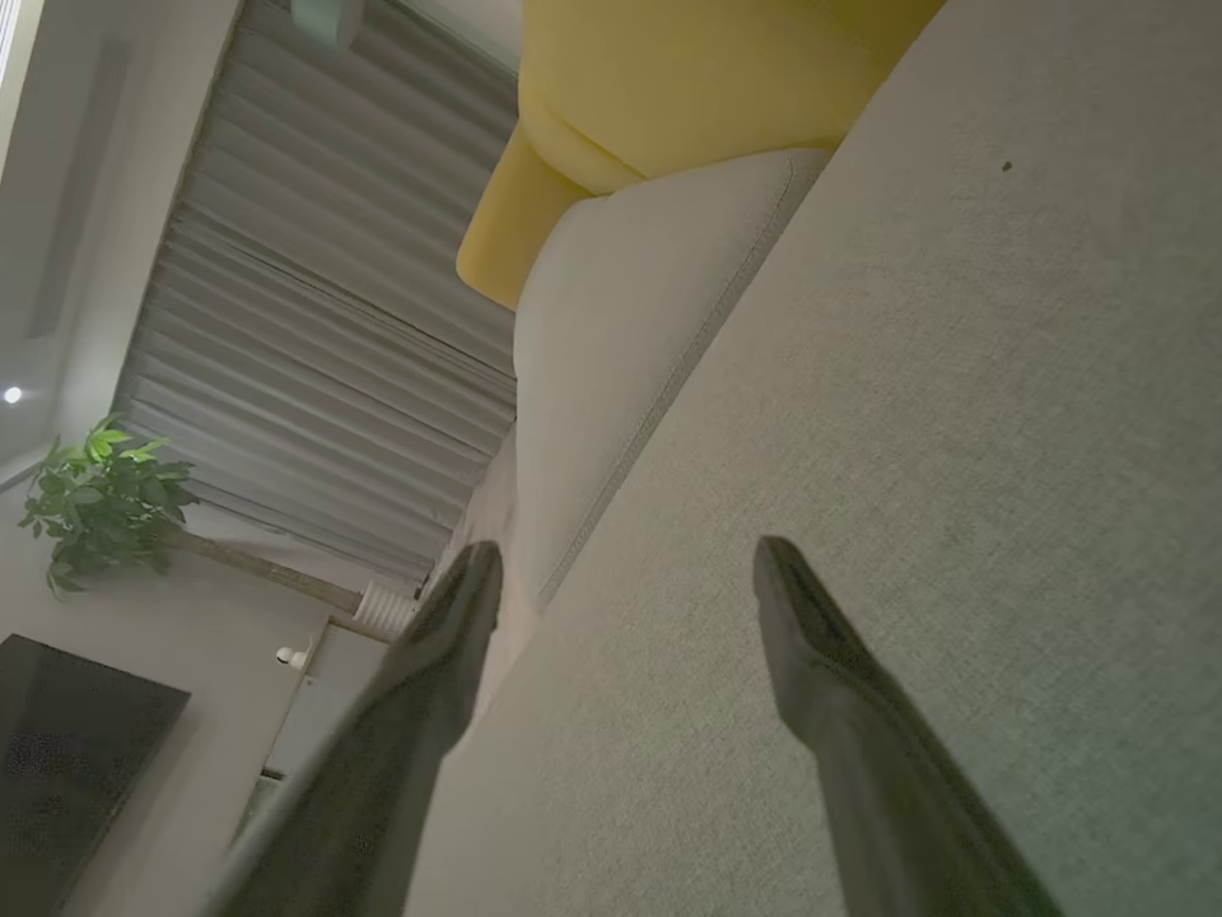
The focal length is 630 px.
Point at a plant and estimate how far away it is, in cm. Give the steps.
Position in the image: (106, 501)
Opposite edges: (82, 445), (136, 564)
Size in pixels = sqrt((136 - 82)^2 + (564 - 445)^2) = 131 px
Real size: about 63.3 cm
Distance = focal length * real size / size in pixels = 630 * 63.3 / 131 = 304.4 cm
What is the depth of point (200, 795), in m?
2.40
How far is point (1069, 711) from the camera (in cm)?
13.3
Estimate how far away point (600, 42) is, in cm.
74.8
